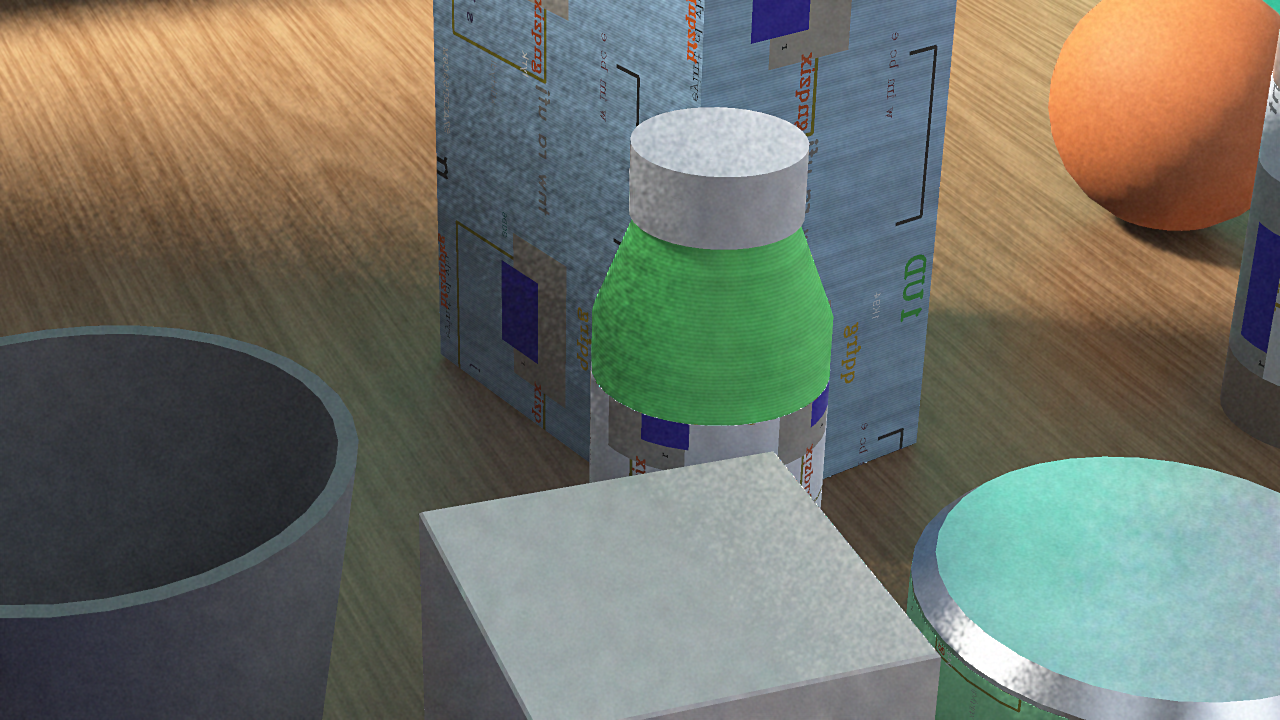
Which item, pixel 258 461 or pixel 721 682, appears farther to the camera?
pixel 258 461

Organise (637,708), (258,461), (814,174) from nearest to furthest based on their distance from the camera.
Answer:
(637,708)
(258,461)
(814,174)

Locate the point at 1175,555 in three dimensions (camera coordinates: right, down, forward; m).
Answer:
(0.095, 0.035, 0.405)

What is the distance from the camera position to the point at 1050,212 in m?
0.618

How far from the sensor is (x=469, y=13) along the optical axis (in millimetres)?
486

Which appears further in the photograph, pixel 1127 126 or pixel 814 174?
pixel 1127 126

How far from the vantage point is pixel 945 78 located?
1.525 feet

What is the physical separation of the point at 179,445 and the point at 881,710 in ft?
0.405

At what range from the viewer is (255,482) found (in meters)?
0.371

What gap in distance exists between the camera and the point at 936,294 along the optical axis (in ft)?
1.879

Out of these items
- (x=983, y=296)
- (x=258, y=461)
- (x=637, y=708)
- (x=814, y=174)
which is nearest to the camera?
(x=637, y=708)

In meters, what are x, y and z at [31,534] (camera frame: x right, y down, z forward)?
(-0.100, 0.029, 0.377)

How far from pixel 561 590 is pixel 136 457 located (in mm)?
80

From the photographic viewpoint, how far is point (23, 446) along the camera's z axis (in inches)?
14.64

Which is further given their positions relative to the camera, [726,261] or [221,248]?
[221,248]

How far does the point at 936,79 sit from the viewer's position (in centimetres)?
46.3

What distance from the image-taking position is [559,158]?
0.472 meters

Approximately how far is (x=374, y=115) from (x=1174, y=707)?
0.364m

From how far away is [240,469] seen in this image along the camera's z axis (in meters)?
0.372

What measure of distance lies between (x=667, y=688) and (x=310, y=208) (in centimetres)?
31.2

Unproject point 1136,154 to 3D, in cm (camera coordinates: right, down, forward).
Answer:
(12.4, -5.1, 57.5)

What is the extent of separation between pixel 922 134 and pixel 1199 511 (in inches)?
3.89

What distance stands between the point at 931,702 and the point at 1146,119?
272 mm
